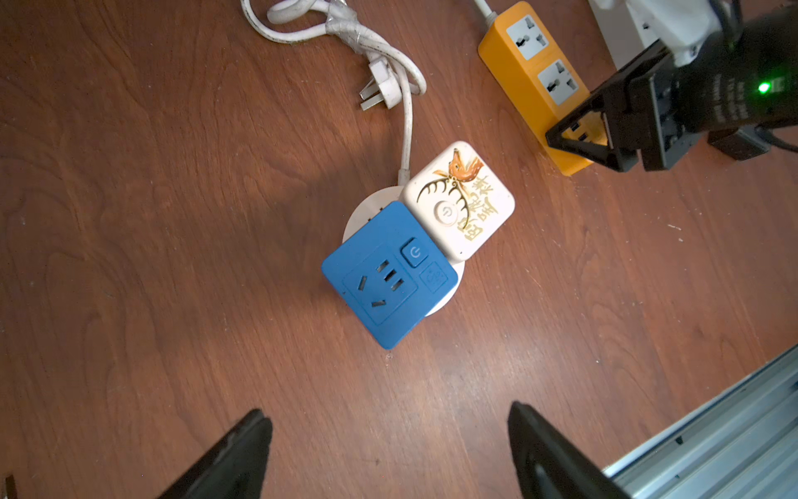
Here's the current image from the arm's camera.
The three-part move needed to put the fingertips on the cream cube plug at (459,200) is 1.6 inches right, 1.5 inches up and 4.0 inches forward.
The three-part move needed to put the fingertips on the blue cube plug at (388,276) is 0.1 inches left, 0.2 inches up and 2.9 inches forward.
